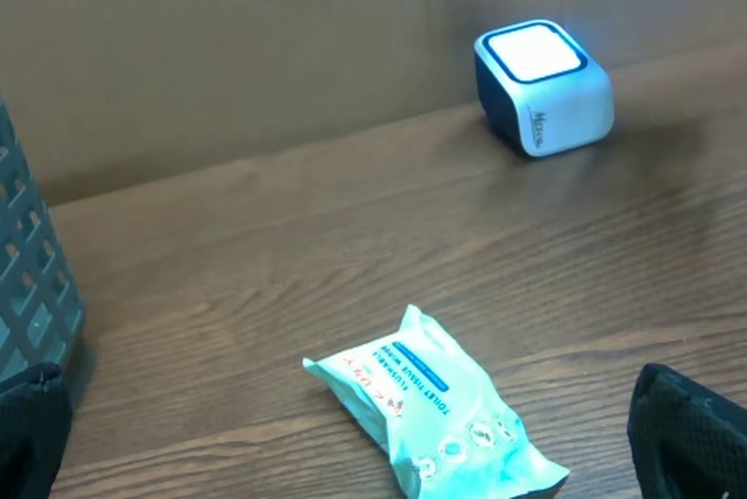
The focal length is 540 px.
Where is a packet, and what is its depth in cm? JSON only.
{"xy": [410, 384], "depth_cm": 26.0}
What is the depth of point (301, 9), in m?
0.56
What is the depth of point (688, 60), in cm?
59.5
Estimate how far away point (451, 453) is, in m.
0.22
